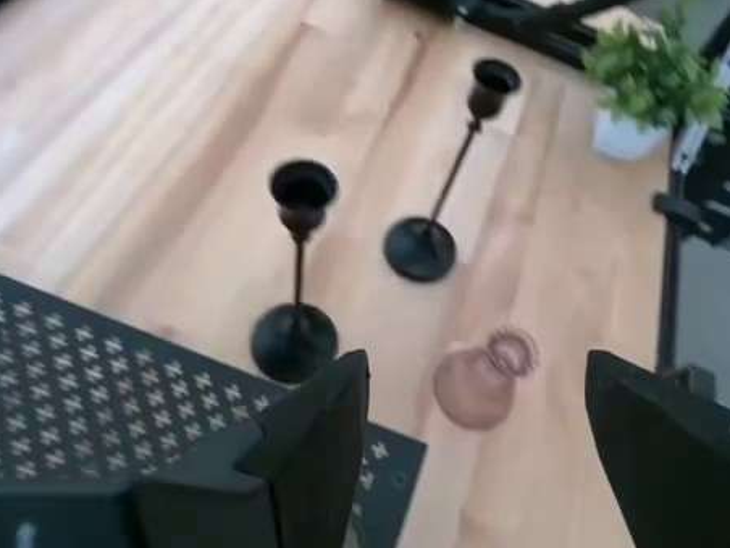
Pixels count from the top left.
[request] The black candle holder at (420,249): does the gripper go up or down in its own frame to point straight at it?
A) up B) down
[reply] B
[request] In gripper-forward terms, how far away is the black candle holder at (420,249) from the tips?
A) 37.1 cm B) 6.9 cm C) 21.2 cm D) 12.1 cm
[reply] A
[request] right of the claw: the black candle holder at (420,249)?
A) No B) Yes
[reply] A
